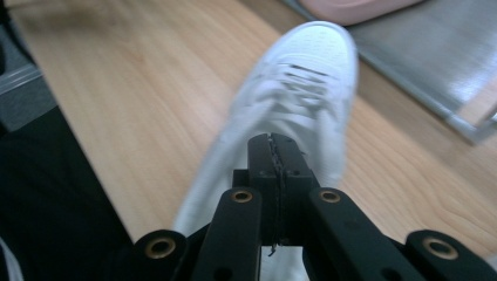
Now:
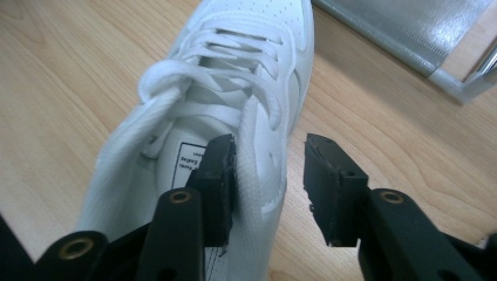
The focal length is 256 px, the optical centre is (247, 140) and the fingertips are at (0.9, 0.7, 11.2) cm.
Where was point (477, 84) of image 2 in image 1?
[486, 130]
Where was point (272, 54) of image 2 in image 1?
[331, 85]
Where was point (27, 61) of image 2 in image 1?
[129, 72]
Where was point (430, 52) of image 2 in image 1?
[449, 101]
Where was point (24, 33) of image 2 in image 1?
[129, 52]
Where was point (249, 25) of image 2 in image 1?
[314, 64]
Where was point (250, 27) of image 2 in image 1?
[315, 66]
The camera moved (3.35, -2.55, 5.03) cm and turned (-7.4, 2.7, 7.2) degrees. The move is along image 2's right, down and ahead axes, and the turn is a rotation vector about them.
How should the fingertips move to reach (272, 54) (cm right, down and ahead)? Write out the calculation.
In image 1: (331, 85)
Lens distortion: small
With the camera's turn undone = (331, 85) rotated by (7.4, -2.7, -7.2) degrees = (311, 41)
Parallax in x = 311 - 272 = 39 px
Pixels from centre = 311 - 247 = 64 px
Depth = (focal length · move right - pixels from centre · move ahead) / parallax = (256 · 3.35 - 64 · 5.03) / 39 = (857.6 - 321.92) / 39 = 535.68 / 39 = 13.7 cm
Right of the camera = (x - centre x) · depth / focal length = (272 - 247) · 13.7 / 256 = 1.3 cm
Down from the camera = (y - centre y) · depth / focal length = (54 - 140) · 13.7 / 256 = -4.6 cm
Offset = (right, down, depth) - fingertips = (1.3, -4.6, 13.7) - (0.9, 0.7, 11.2) = (0.4, -5.3, 2.5) cm
Would closing now pinch that exact spot? no
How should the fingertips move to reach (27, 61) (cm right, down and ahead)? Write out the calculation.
In image 1: (129, 72)
Lens distortion: small
With the camera's turn undone = (129, 72) rotated by (7.4, -2.7, -7.2) degrees = (98, 51)
Parallax in x = 98 - 27 = 71 px
Pixels from centre = 98 - 247 = -149 px
Depth = (focal length · move right - pixels from centre · move ahead) / parallax = (256 · 3.35 - (-149) · 5.03) / 71 = (857.6 - (-749.47)) / 71 = 1607.07 / 71 = 22.6 cm
Right of the camera ≈ -19.7 cm
Down from the camera ≈ -7.1 cm
Offset = (right, down, depth) - fingertips = (-19.7, -7.1, 22.6) - (0.9, 0.7, 11.2) = (-20.6, -7.8, 11.4) cm
Would closing now pinch that exact spot? no
